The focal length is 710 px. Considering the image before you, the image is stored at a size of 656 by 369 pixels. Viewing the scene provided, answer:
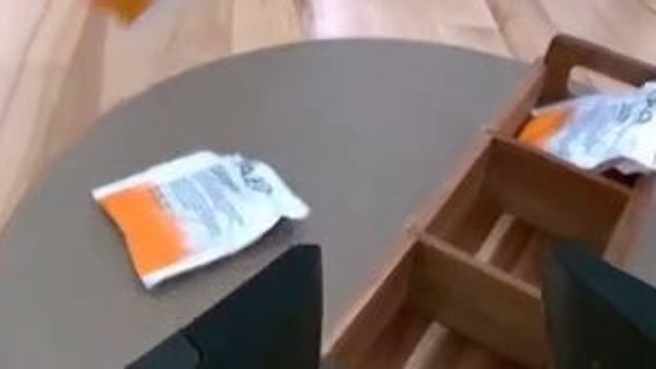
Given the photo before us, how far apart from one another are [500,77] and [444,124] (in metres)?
0.07

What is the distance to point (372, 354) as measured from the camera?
0.877 ft

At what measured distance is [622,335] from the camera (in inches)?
3.03

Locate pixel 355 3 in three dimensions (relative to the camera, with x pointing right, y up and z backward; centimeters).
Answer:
(2.0, 13.0, -50.0)

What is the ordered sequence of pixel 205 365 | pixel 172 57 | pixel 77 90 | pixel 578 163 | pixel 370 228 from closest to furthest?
1. pixel 205 365
2. pixel 578 163
3. pixel 370 228
4. pixel 77 90
5. pixel 172 57

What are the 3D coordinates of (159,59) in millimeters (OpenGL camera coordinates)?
(-101, 76, -427)

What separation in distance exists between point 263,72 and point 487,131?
0.16m

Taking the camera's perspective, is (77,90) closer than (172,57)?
Yes

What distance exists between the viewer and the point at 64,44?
43.1 cm

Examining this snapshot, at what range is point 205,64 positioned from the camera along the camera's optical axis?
0.42m

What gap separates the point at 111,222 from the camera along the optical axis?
32.2 centimetres

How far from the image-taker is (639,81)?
336 mm

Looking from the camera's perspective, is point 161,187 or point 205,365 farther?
point 161,187

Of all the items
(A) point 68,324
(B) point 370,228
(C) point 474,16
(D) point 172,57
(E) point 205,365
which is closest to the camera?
(E) point 205,365

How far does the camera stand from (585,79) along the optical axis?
0.37m

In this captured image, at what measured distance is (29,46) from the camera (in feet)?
1.40

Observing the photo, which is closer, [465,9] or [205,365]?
[205,365]

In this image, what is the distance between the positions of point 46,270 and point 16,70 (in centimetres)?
15.7

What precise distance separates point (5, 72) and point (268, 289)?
369 millimetres

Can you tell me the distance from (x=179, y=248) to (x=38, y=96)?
0.483 ft

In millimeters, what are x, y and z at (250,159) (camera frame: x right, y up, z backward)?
(-38, 13, -360)

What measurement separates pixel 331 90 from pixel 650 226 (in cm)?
19.0

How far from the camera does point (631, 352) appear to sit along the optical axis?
2.98 inches
